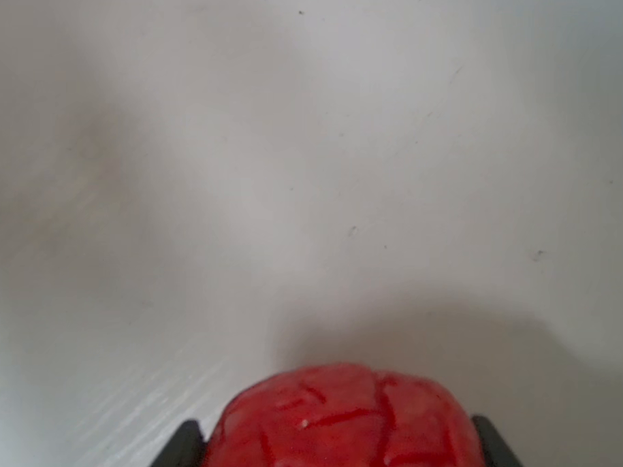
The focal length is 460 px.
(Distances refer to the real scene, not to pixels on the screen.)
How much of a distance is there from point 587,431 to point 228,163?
11.8cm

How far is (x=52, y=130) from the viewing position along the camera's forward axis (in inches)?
6.08

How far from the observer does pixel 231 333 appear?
13.3 cm

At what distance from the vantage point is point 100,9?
6.33 inches

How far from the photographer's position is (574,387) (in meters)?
0.118

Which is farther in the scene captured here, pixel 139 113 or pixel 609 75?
pixel 139 113

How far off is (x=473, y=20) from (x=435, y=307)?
3.31 inches

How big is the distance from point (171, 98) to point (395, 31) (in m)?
0.076

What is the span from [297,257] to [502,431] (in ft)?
0.222

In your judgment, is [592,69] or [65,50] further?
[65,50]

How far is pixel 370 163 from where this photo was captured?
135 millimetres

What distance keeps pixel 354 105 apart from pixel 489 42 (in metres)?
0.046

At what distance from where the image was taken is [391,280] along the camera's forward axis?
0.129 metres

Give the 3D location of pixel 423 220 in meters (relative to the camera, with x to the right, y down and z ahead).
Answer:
(0.032, -0.004, 0.130)

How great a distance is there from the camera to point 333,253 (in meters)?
0.132

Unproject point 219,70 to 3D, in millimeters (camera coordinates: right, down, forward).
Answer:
(-30, -51, 148)

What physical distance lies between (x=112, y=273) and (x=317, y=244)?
0.207 feet

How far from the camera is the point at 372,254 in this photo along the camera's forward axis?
130 millimetres

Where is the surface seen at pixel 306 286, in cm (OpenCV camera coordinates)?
(-0.1, 1.4, 13.2)

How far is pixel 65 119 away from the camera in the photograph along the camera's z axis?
15.4cm

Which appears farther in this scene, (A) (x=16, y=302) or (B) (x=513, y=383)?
(A) (x=16, y=302)
